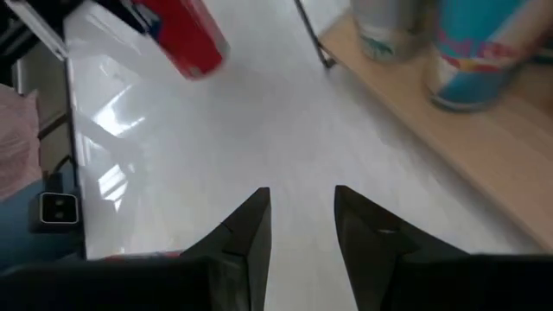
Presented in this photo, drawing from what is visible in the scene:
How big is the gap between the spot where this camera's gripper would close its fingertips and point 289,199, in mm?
177

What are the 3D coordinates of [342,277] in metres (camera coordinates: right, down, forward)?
(0.061, 0.108, 0.246)

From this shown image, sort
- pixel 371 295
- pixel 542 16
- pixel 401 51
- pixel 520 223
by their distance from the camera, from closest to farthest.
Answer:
1. pixel 371 295
2. pixel 542 16
3. pixel 520 223
4. pixel 401 51

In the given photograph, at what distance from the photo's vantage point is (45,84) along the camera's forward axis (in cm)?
53.9

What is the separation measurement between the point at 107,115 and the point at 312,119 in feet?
1.091

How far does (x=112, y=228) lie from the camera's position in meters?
0.370

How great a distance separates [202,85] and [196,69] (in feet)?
0.232

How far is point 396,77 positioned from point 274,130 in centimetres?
13.4

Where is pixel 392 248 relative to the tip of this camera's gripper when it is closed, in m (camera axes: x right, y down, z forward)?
(0.018, 0.004, -0.043)

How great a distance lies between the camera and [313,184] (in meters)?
0.278

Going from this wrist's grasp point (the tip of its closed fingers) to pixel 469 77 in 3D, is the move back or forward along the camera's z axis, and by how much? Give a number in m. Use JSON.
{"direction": "forward", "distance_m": 0.045}

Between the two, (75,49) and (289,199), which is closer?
(289,199)

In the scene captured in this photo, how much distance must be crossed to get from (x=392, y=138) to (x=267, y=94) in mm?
146

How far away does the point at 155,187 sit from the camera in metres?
0.359

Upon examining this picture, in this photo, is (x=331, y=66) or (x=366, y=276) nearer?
(x=366, y=276)

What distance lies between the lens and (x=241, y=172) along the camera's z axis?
31.4 cm

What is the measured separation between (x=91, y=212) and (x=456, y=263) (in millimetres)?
457

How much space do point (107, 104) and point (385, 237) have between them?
0.485m

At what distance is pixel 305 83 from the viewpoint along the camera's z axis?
0.311 meters

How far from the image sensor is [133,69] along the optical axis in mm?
442

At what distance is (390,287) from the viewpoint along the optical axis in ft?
0.223

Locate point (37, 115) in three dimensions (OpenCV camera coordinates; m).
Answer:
(-1.836, -0.307, 2.168)

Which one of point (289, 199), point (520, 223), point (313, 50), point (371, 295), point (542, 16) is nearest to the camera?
point (371, 295)

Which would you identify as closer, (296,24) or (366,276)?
(366,276)

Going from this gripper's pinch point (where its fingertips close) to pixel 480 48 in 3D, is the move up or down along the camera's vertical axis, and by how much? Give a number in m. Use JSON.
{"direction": "up", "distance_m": 0.068}

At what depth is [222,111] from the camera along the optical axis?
13.69 inches

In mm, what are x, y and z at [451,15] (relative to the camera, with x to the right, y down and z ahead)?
(83, -65, 129)
